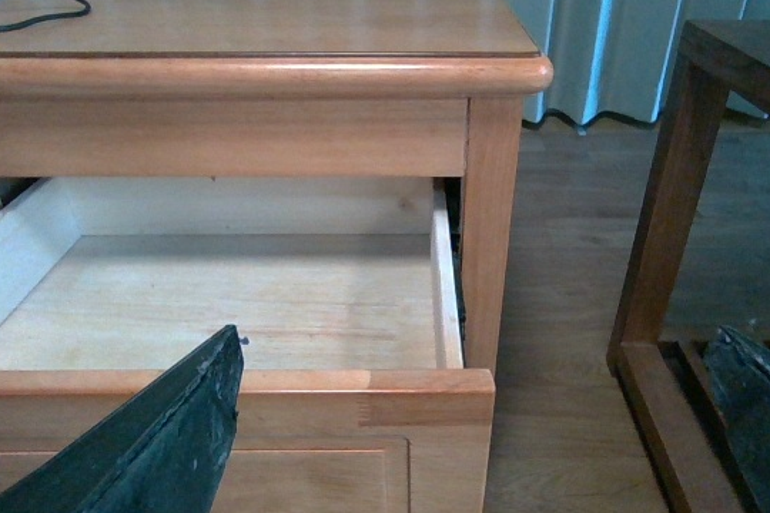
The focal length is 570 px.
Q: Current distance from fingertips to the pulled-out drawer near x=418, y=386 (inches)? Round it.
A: Around 6 in, I'd say.
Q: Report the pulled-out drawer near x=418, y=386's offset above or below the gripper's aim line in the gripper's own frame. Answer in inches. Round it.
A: Go 5 in down.
